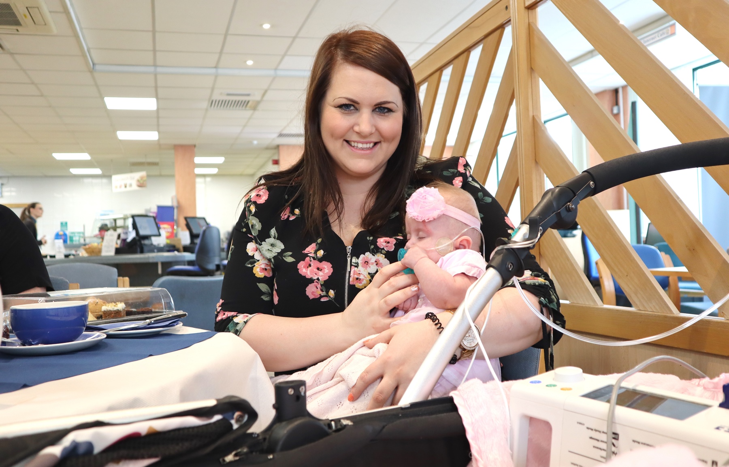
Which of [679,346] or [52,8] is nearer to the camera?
[679,346]

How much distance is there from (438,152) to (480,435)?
216 cm

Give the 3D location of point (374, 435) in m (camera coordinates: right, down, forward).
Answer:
(0.01, 0.21, 0.53)

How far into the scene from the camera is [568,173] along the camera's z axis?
5.31 ft

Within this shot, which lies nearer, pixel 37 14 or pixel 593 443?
pixel 593 443

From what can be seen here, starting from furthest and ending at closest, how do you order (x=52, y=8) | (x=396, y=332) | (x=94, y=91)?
(x=94, y=91)
(x=52, y=8)
(x=396, y=332)

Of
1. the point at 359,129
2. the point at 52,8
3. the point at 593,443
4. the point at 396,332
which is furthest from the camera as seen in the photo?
the point at 52,8

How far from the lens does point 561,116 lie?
943 centimetres

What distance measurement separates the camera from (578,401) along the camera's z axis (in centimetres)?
56

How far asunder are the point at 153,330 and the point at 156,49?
228 inches

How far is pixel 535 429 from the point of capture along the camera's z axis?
2.07 ft

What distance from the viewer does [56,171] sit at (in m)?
14.7

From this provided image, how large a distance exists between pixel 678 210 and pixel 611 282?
6.95ft

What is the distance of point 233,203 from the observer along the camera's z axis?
17.9 metres

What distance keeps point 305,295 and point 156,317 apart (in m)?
0.38

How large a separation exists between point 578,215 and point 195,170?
16.0 metres

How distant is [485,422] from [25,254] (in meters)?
1.91

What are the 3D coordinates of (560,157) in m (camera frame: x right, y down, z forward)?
(0.63, -0.25, 1.66)

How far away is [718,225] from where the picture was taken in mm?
5777

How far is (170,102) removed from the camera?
26.6 ft

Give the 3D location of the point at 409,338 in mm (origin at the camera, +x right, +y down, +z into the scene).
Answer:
(88, 208, 1015)

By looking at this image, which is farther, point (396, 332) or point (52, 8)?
point (52, 8)

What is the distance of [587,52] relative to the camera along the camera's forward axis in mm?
6625
